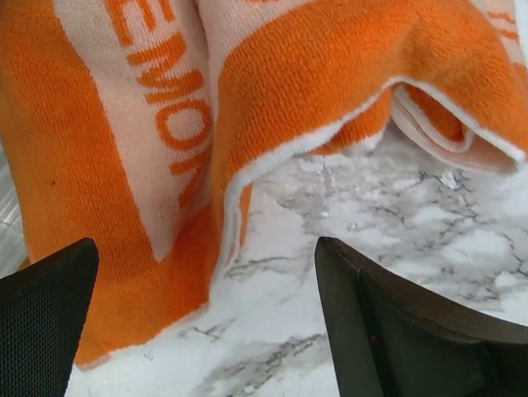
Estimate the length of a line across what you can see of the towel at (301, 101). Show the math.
Actual span ≈ 25.2 cm
Opposite edges: (17, 190), (517, 34)
Span in pixels = sqrt((517 - 17)^2 + (190 - 34)^2) = 524 px
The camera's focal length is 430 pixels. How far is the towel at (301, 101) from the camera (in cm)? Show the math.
Depth = focal length * actual span / span in pixels = 430 * 25.2 / 524 = 20.7 cm
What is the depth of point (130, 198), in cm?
19.3
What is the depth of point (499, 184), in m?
0.259
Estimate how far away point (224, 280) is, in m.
0.245
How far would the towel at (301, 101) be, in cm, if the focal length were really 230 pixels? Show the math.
Depth = focal length * actual span / span in pixels = 230 * 25.2 / 524 = 11.1 cm
